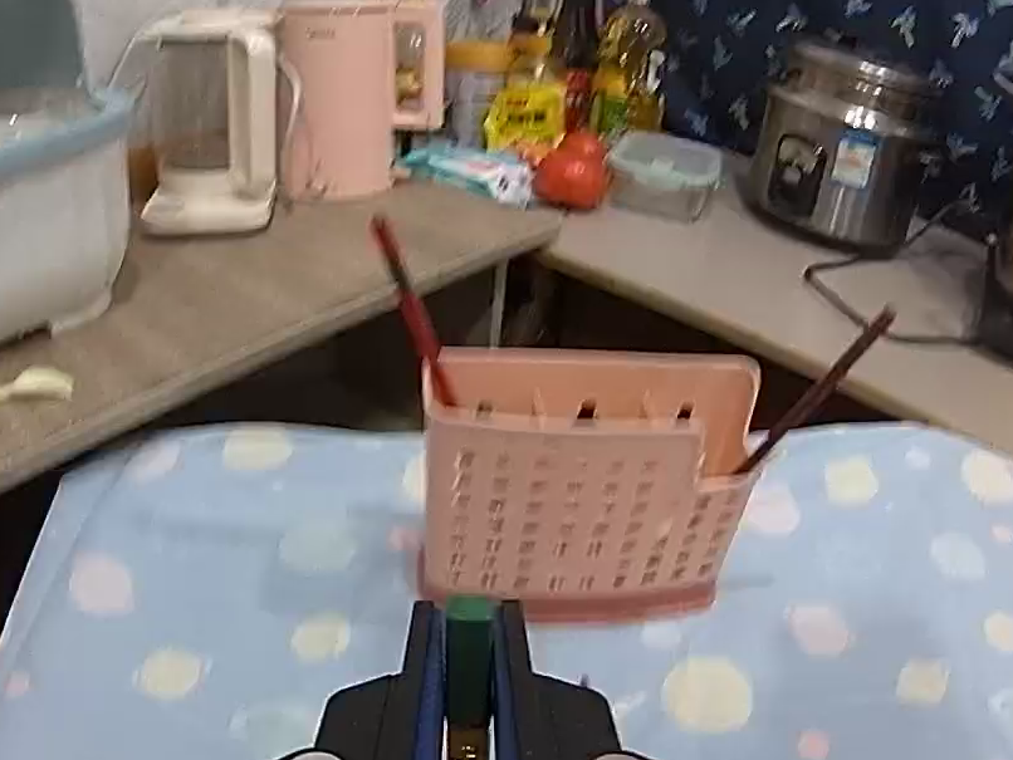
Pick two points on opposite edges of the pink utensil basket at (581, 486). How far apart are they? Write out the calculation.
Physical span ≈ 15.9 cm
Edge pixels: (587, 621), (592, 354)
Apparent span = √((592 − 587)² + (621 − 354)²) = 267 px
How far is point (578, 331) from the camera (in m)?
1.019
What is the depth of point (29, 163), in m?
0.468
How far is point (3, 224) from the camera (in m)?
0.478
